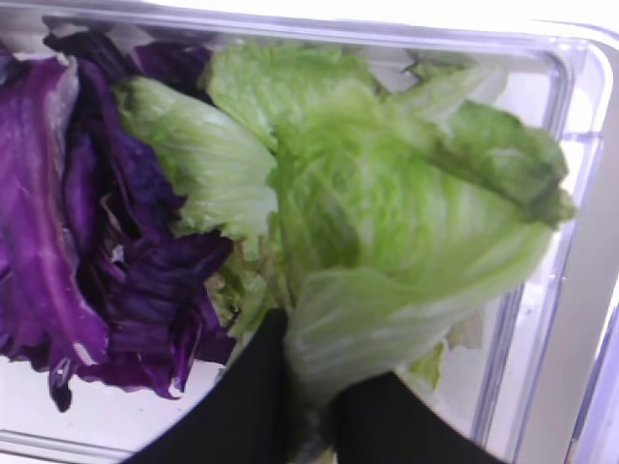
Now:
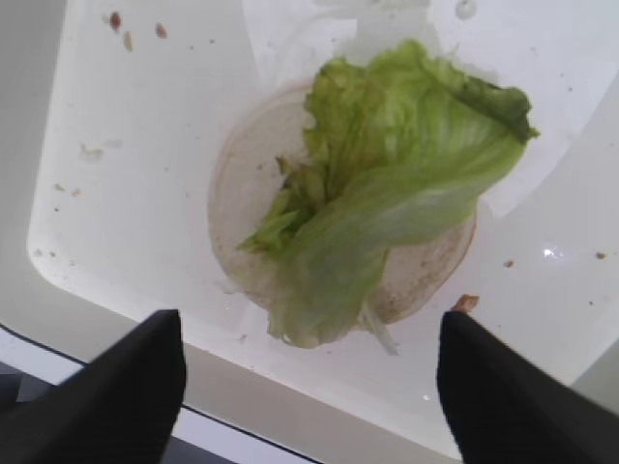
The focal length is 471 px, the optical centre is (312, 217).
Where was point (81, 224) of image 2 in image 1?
out of view
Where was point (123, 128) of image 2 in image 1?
out of view
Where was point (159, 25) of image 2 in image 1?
out of view
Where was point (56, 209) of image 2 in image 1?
out of view
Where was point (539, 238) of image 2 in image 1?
out of view
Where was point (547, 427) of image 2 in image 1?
on the gripper
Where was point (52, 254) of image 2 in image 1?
out of view
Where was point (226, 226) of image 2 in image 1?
out of view
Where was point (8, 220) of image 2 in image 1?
out of view
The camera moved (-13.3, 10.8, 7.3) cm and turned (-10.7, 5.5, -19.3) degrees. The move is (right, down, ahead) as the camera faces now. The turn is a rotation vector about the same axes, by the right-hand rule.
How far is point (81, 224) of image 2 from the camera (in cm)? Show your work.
Same point in image 1: out of view, so can't triangulate
Depth by eye ≈ 19.6 cm
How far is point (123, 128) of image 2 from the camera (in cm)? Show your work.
Same point in image 1: out of view, so can't triangulate
Depth by eye ≈ 17.3 cm
